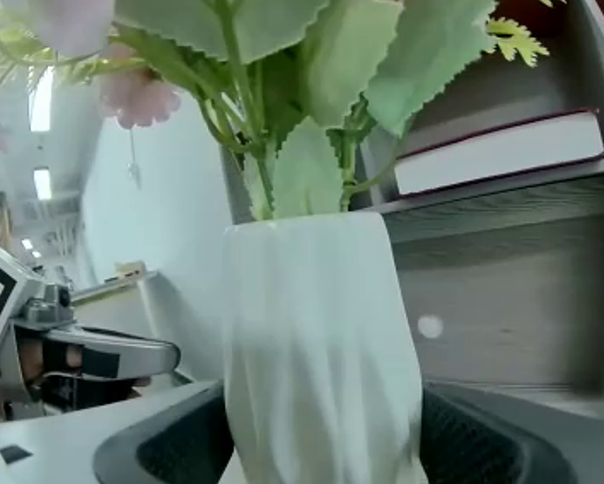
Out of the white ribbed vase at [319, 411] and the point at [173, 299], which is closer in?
the white ribbed vase at [319, 411]
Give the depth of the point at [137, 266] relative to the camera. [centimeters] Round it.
roughly 143cm
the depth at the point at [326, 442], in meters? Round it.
roughly 0.07m
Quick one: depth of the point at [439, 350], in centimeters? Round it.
roughly 41cm
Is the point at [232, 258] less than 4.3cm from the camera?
no
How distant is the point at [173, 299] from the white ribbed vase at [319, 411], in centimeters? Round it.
roughly 135cm
